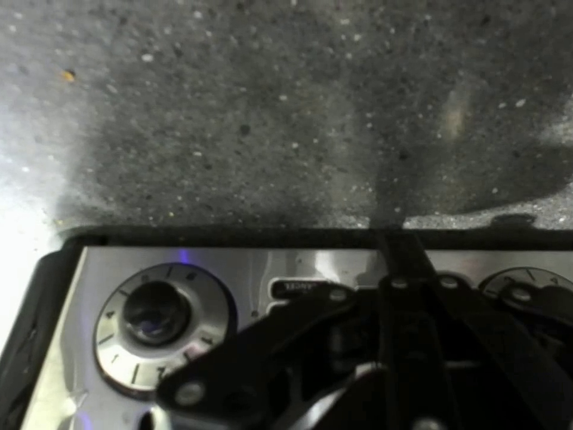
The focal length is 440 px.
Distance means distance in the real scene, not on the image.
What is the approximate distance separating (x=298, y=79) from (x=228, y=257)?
83mm

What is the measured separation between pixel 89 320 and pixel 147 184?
0.054m

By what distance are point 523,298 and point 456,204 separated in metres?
0.068

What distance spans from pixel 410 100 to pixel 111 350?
12.9cm

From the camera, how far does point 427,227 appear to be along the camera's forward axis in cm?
19.0

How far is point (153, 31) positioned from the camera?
11.7 centimetres

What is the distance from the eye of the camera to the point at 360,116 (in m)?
0.138

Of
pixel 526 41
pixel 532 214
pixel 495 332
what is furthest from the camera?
pixel 532 214

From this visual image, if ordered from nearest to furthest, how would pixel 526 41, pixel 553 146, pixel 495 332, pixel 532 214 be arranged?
1. pixel 495 332
2. pixel 526 41
3. pixel 553 146
4. pixel 532 214

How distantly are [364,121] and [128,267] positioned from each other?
0.109m

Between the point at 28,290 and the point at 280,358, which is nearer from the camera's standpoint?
the point at 280,358

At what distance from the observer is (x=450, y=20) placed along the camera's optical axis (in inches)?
4.33

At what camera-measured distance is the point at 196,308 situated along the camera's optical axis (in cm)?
16.0

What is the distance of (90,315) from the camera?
16.8 centimetres

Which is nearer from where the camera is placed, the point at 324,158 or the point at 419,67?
the point at 419,67

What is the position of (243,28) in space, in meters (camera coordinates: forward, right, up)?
(0.114, -0.011, 0.048)

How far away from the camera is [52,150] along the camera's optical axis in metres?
0.157

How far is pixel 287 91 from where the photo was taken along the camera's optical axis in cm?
13.1

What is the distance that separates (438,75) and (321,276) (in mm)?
88

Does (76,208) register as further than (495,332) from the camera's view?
Yes

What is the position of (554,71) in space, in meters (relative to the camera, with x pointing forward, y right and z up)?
(0.121, 0.077, 0.041)

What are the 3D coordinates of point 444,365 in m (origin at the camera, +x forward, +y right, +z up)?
(0.085, 0.031, -0.030)

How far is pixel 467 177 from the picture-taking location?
0.161 m
